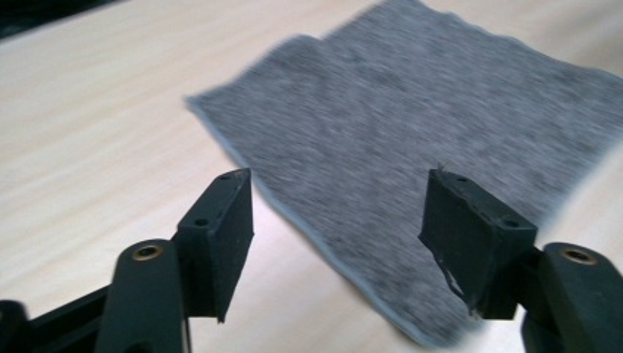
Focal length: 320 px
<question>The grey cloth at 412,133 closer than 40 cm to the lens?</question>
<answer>yes</answer>
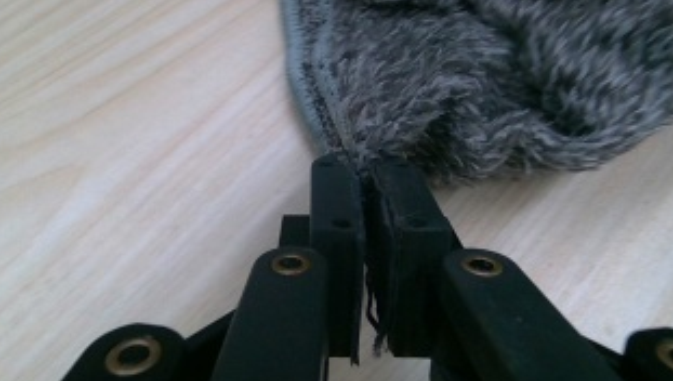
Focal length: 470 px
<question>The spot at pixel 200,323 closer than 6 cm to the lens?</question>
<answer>no</answer>
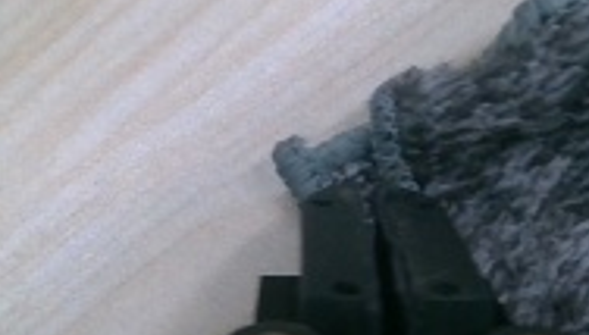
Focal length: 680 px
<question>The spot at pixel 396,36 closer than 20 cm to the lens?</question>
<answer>yes</answer>
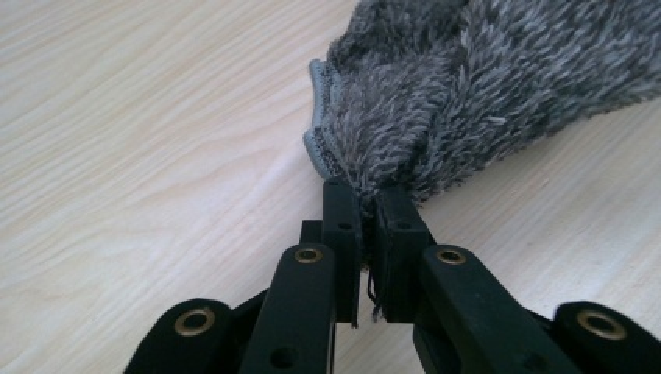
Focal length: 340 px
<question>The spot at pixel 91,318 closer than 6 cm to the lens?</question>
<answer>no</answer>
